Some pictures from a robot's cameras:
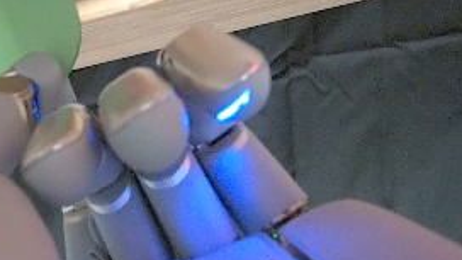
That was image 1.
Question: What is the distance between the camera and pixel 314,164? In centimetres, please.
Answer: ~55.4 cm

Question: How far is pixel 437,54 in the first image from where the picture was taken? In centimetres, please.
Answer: ~57.9 cm

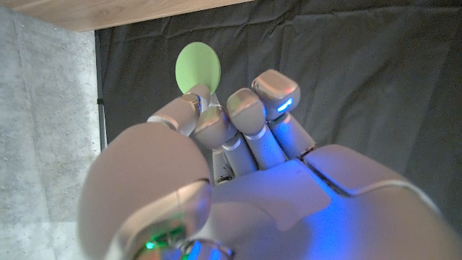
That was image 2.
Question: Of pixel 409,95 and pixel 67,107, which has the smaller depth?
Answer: pixel 409,95

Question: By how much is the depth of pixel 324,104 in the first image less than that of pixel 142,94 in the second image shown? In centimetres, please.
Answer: 9.2 cm

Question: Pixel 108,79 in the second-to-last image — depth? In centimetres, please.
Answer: ~51.8 cm

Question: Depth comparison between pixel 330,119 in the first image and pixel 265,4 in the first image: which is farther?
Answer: pixel 330,119 in the first image

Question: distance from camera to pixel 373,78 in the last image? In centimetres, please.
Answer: ~45.0 cm

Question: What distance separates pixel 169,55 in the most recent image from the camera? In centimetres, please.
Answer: ~58.6 cm

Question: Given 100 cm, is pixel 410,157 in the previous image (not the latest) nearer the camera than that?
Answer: yes

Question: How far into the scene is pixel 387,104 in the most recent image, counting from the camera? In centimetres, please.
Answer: ~45.2 cm

